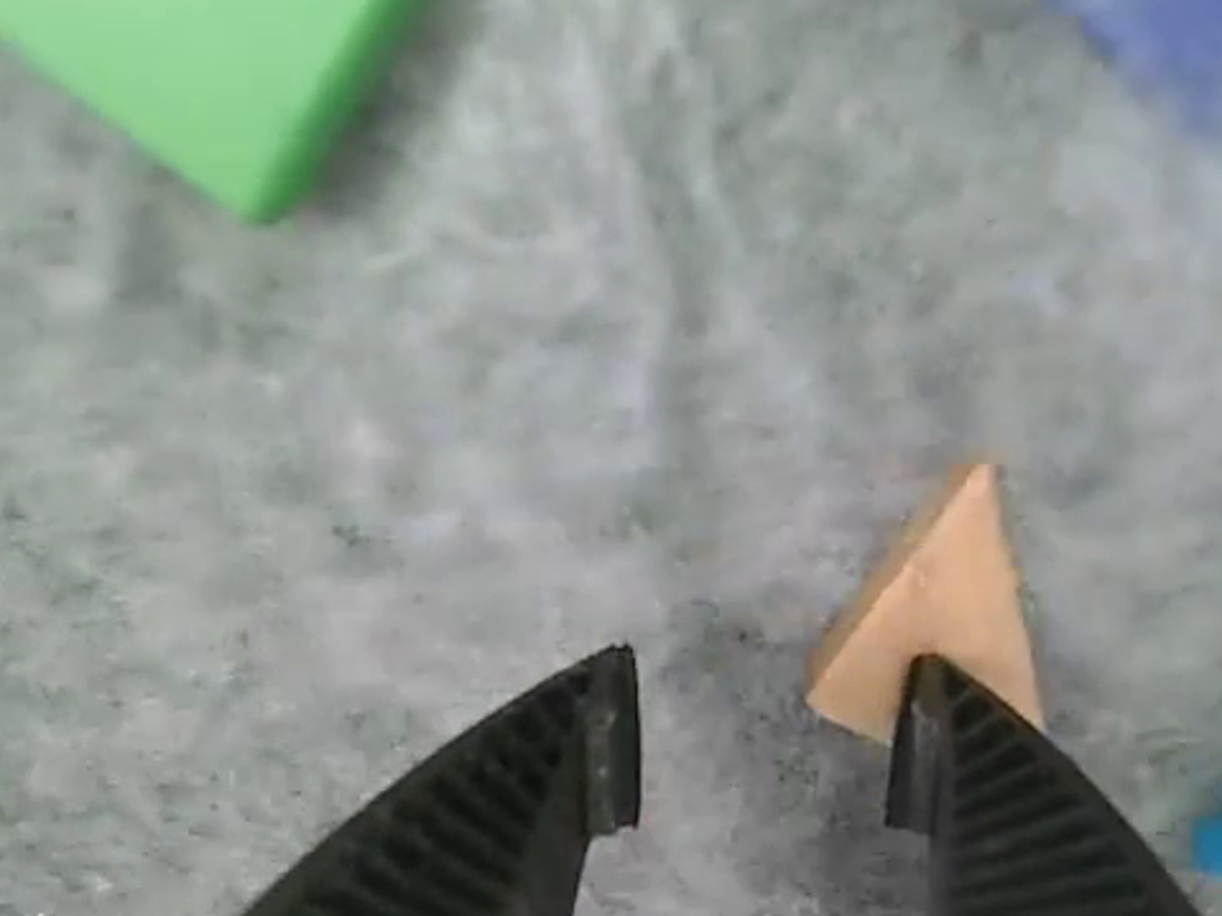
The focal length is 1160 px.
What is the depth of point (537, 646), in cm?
13.0
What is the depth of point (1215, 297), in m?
0.107
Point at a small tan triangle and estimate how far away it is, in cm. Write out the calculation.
Position in the image: (942, 595)
Edge pixels: (835, 623), (1019, 593)
Apparent size = sqrt((1019 - 835)^2 + (623 - 593)^2) = 186 px
Physical size ≈ 1.9 cm
Distance from the camera = focal length * physical size / apparent size = 1160 * 1.9 / 186 = 11.8 cm
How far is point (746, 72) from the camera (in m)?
0.099
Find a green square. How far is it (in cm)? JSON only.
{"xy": [218, 21], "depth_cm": 9.6}
